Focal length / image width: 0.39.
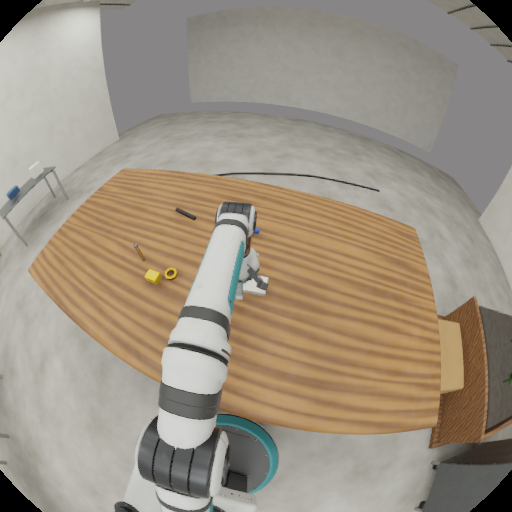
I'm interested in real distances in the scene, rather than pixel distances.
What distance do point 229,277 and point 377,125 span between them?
988.4 centimetres

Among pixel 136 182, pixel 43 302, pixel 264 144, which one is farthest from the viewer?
pixel 264 144

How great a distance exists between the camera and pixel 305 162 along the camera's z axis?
3.174 m

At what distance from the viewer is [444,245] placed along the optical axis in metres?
2.128

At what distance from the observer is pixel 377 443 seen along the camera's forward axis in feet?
2.690

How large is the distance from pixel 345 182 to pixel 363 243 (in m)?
2.405

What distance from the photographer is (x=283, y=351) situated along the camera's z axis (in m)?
0.561

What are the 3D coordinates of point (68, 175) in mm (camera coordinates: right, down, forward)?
(-4787, -2055, 3234)

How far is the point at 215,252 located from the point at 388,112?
9.903 m

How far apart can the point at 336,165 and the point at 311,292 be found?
3.355 meters

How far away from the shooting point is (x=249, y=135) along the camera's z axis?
3.973 meters

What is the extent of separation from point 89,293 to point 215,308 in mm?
773

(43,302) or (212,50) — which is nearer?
(43,302)

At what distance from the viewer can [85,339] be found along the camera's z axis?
1.214 metres

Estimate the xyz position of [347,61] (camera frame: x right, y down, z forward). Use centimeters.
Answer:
(360.9, -767.2, 464.6)

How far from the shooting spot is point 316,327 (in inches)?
24.01

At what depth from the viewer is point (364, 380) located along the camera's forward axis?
0.490 m

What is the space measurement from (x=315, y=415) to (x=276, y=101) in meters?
9.849

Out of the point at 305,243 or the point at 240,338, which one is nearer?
the point at 240,338

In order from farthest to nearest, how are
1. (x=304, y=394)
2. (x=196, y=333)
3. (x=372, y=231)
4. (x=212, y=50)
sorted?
1. (x=212, y=50)
2. (x=372, y=231)
3. (x=304, y=394)
4. (x=196, y=333)

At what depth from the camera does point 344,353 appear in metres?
0.552

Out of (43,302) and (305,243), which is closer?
(305,243)

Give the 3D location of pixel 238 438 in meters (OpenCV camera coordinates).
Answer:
(-0.094, 0.982, 0.763)
